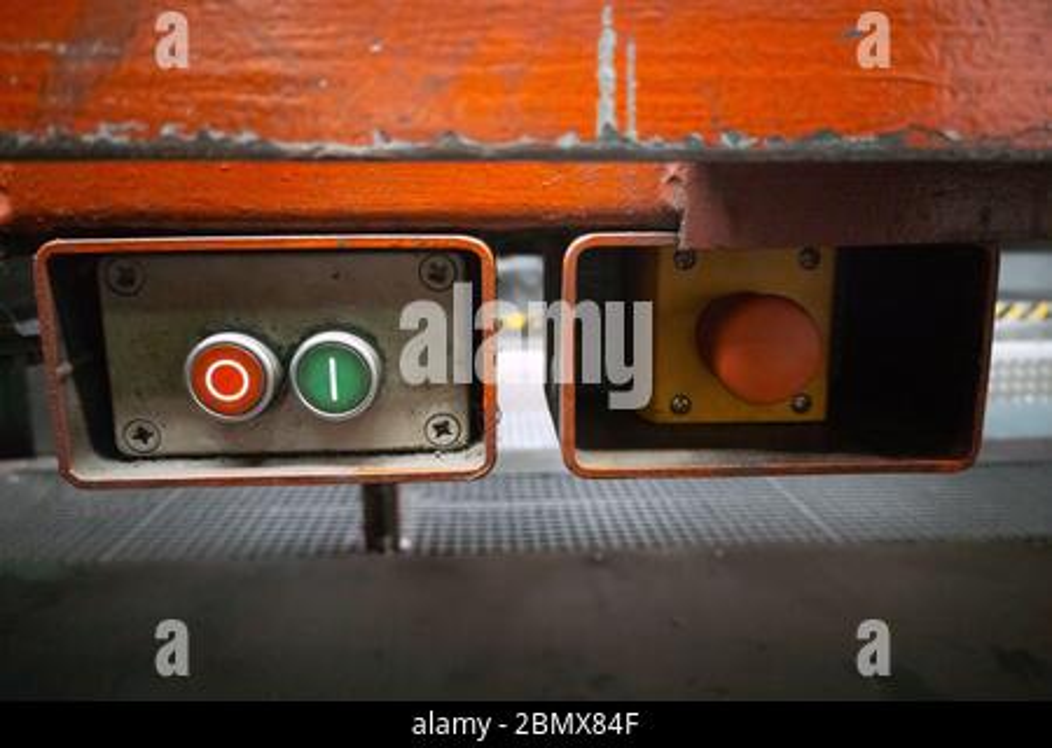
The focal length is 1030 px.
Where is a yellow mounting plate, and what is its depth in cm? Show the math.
Pixel: (695, 298)
Edges: (641, 412), (831, 248)
Size in pixels = sqrt((831 - 641)^2 + (412 - 248)^2) = 251 px
True size: about 8.7 cm
Distance = focal length * true size / size in pixels = 1030 * 8.7 / 251 = 35.7 cm
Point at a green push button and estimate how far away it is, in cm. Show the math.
Pixel: (335, 375)
Edges: (293, 363), (377, 386)
Size in pixels = sqrt((377 - 293)^2 + (386 - 363)^2) = 87 px
True size: about 2.7 cm
Distance = focal length * true size / size in pixels = 1030 * 2.7 / 87 = 32.0 cm
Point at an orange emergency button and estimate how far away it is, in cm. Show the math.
Pixel: (760, 347)
Edges: (697, 321), (817, 370)
Size in pixels = sqrt((817 - 697)^2 + (370 - 321)^2) = 130 px
True size: about 4.1 cm
Distance = focal length * true size / size in pixels = 1030 * 4.1 / 130 = 32.5 cm
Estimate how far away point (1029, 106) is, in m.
0.266
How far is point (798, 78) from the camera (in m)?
0.263
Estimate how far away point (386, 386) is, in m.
0.335
